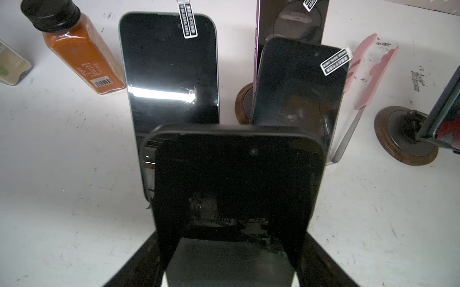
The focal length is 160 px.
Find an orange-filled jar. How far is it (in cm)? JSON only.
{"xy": [74, 40], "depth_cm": 17.2}
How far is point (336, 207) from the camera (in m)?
0.211
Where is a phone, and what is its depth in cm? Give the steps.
Location: (297, 99)
Endpoints: (258, 82), (341, 101)
Span in pixels = √((341 - 258)² + (101 - 82)²) = 85 px
Actual span ≈ 6.9 cm
Depth = focal length · actual span / span in pixels = 160 · 6.9 / 85 = 13.0 cm
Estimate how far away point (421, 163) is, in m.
0.236
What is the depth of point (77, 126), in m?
0.224
